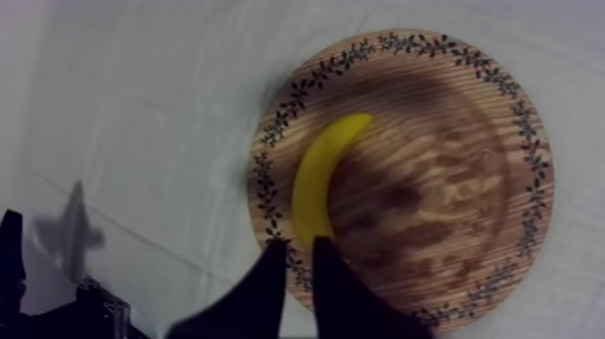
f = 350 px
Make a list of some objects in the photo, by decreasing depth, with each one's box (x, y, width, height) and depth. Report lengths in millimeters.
1. yellow banana: [292, 113, 80, 137]; 319 mm
2. round wooden plate: [248, 30, 306, 302]; 315 mm

